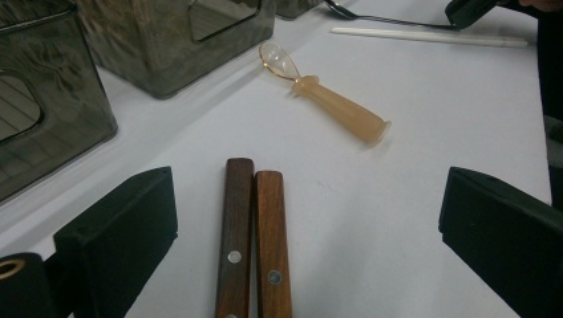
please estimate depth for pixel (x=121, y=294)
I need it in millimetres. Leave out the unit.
66
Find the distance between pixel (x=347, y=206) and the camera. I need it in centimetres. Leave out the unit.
17
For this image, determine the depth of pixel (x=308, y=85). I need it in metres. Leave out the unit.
0.23
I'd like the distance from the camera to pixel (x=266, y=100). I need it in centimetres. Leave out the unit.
22
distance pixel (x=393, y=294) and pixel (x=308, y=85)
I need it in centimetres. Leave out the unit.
16
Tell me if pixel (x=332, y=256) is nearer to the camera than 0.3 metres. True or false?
True
